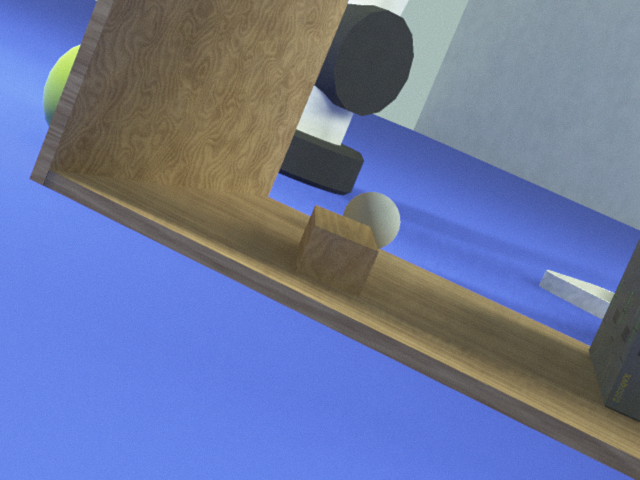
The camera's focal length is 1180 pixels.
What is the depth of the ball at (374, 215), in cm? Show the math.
True span ≈ 2.8 cm
Edges: (355, 197), (396, 235)
Apparent span = √((396 - 355)² + (235 - 197)²) = 56 px
Distance = focal length × true span / apparent span = 1180 × 2.8 / 56 = 59.0 cm
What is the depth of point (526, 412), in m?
0.393
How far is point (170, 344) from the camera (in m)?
0.313
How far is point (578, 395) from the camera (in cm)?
44.8
